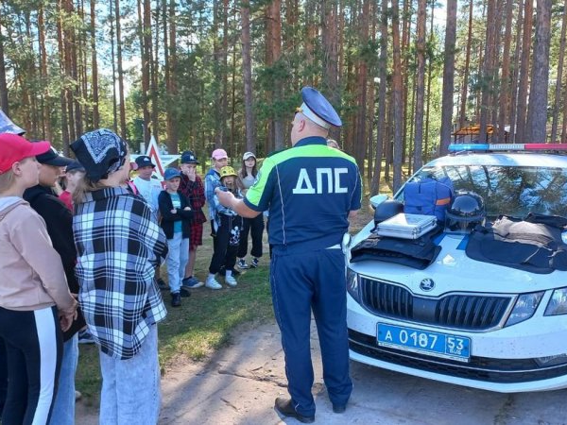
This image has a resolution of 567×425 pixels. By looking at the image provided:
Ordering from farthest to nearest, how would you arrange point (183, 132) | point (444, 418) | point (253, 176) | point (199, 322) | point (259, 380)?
point (183, 132) → point (253, 176) → point (199, 322) → point (259, 380) → point (444, 418)

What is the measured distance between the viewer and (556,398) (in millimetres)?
3552

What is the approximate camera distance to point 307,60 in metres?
16.5

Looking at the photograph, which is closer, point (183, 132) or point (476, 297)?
point (476, 297)

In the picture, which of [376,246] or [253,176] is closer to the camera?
[376,246]

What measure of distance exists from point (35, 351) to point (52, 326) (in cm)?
15

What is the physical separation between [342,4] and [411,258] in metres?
15.6

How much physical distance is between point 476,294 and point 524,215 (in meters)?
1.57

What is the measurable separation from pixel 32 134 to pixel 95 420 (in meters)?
27.7

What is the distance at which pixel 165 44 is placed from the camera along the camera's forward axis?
83.3 ft

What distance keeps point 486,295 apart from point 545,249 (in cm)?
65

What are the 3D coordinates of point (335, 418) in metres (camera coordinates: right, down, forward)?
(0.36, 1.46, 3.39)

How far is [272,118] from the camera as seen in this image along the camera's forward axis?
52.1 ft

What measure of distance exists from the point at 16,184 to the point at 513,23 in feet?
111

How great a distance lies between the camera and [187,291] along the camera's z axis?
6538 millimetres

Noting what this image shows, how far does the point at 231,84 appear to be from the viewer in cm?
3300

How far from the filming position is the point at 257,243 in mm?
7949

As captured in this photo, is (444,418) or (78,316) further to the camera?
(444,418)

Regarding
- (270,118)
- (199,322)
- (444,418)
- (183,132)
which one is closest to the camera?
(444,418)

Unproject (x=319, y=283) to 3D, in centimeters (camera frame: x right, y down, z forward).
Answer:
(25, 48, 325)

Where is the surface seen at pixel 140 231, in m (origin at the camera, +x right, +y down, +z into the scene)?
(-0.74, 0.10, 2.47)

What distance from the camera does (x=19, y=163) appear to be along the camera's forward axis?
2535mm

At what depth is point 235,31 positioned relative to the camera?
2199cm
